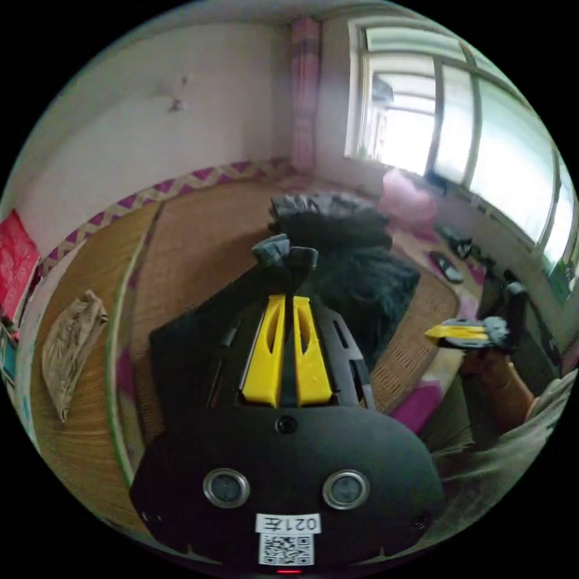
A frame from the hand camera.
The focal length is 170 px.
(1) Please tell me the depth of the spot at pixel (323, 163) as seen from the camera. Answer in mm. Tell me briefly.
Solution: Maybe 1365 millimetres.
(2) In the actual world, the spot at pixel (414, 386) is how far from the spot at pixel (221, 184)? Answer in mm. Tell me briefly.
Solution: Best guess: 1921 millimetres.
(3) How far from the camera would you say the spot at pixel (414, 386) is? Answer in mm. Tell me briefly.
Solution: Approximately 268 millimetres.
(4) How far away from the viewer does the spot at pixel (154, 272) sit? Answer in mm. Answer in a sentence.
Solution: The spot at pixel (154, 272) sits about 482 millimetres away.
